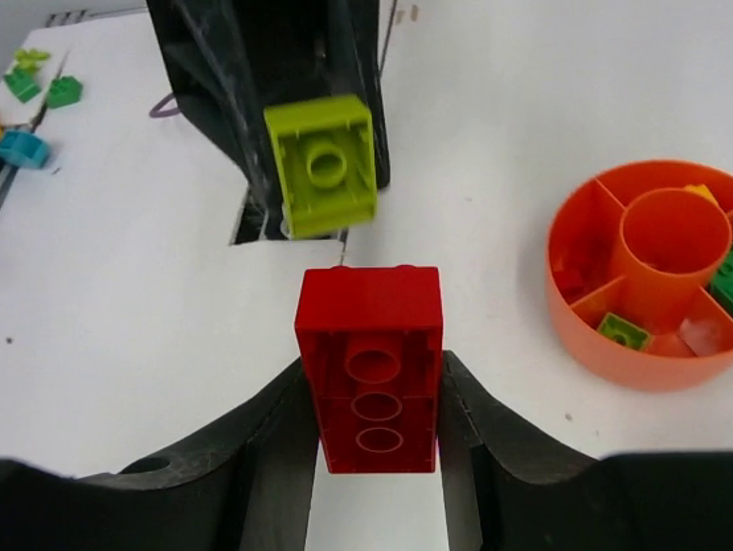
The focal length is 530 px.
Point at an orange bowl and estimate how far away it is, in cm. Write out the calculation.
Pixel: (667, 233)
Edge pixels: (673, 160), (673, 390)
Span in pixels = 390 - 160 = 230 px
Physical span ≈ 15.7 cm
Distance = focal length × physical span / span in pixels = 530 × 15.7 / 230 = 36.2 cm
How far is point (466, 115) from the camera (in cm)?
54.5
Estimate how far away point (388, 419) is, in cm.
13.2
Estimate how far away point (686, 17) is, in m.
0.54
